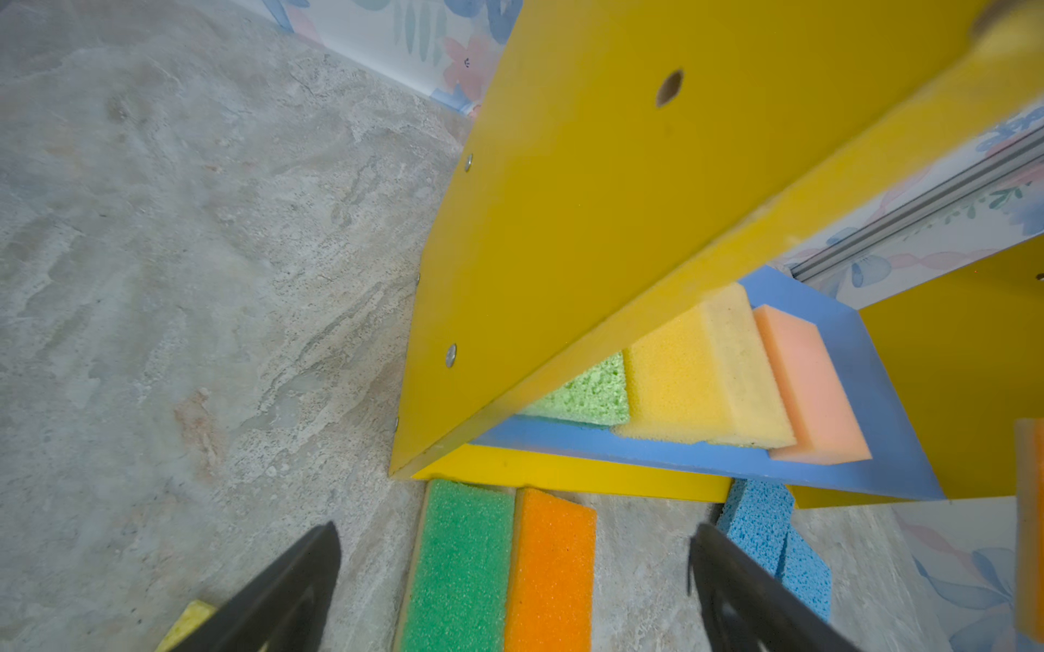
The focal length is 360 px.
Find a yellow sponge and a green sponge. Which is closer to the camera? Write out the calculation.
Yellow sponge: at (701, 383), depth ≈ 20.6 cm
Green sponge: at (451, 614), depth ≈ 23.5 cm
Compare the depths: 20.6 < 23.5
Closer to the camera: yellow sponge
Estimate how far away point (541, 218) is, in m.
0.12
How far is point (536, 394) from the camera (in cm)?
11.3
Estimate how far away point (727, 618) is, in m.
0.08
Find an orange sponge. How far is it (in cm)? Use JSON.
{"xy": [552, 551], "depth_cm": 28.2}
